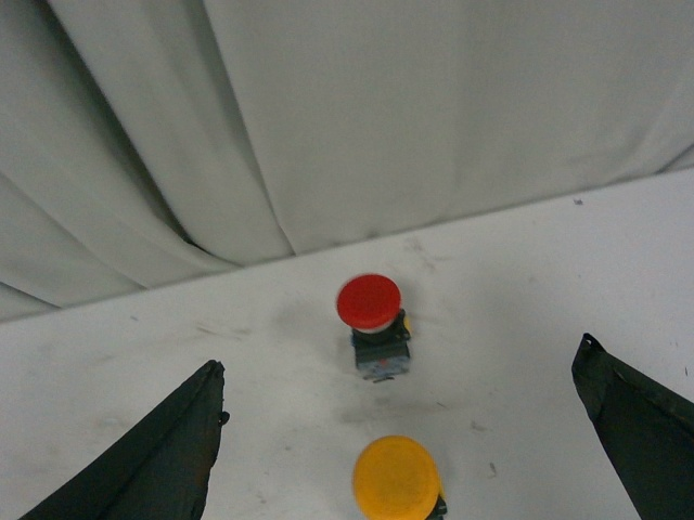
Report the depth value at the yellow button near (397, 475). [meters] 0.19
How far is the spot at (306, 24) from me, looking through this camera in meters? 0.21
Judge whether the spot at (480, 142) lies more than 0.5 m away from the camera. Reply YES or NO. NO
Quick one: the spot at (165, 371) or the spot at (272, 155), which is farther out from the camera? spot at (165, 371)
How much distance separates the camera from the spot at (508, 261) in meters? 0.34
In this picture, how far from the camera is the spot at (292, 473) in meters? 0.27
